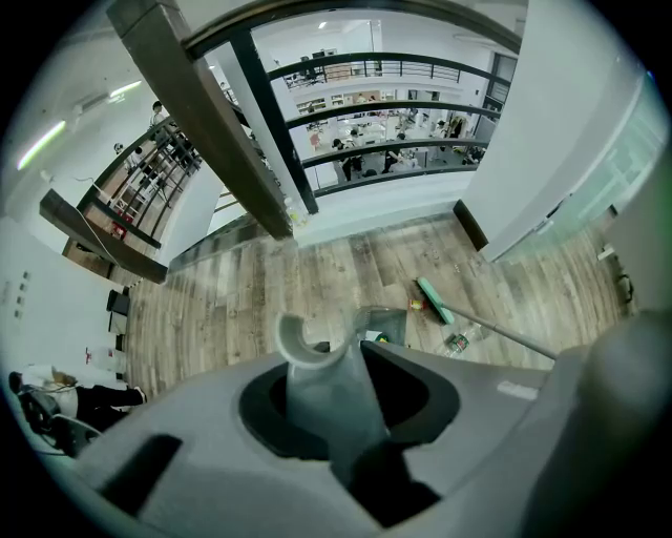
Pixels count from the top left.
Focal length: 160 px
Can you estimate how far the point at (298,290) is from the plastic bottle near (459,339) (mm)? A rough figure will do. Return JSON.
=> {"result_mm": 830}
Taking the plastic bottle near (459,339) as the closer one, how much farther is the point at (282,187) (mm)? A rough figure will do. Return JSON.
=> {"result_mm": 283}
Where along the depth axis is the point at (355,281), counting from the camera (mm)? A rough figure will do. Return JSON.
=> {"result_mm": 821}
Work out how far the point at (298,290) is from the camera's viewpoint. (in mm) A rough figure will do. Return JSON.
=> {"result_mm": 847}
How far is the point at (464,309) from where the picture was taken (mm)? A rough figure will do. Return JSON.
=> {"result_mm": 669}
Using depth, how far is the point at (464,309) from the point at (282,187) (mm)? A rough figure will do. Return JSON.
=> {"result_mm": 1204}
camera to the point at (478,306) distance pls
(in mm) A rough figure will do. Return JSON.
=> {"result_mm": 660}
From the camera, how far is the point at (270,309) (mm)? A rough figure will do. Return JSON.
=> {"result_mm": 826}
